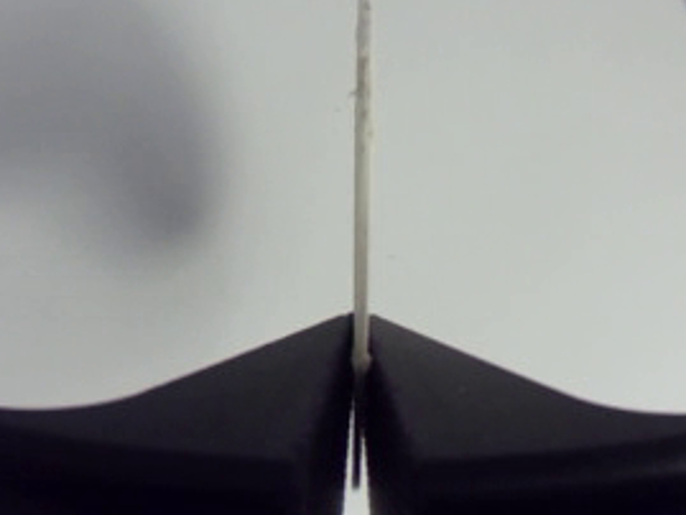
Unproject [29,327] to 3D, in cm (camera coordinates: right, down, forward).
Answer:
(-10.8, 2.7, 18.0)

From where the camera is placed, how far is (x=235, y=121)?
22.7 cm

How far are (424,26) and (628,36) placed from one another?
0.712 ft

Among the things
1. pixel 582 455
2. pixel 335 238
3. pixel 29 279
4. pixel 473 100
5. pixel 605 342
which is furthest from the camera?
pixel 605 342

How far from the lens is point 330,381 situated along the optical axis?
98mm

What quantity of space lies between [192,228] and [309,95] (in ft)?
0.260

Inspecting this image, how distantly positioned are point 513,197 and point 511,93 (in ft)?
0.205

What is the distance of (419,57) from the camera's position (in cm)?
27.9

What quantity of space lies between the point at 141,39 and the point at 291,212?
0.094m

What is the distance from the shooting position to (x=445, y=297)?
0.877 feet

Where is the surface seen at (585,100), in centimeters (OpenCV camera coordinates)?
(15.8, -9.9, 34.6)

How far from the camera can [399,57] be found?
0.273m

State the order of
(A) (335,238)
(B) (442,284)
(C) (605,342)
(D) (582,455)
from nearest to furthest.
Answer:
(D) (582,455)
(A) (335,238)
(B) (442,284)
(C) (605,342)

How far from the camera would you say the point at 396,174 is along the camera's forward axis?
0.862 feet

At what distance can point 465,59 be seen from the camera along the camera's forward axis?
295mm

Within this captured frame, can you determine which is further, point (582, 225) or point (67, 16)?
point (582, 225)

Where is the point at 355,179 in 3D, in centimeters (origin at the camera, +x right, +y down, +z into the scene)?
(0.5, -3.3, 24.5)

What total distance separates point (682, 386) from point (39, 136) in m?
0.417

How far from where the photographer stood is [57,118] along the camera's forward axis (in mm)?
192

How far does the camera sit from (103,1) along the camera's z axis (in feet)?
0.666

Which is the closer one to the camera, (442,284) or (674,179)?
(442,284)

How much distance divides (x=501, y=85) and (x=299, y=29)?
0.124 meters

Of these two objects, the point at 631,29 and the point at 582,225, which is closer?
the point at 582,225
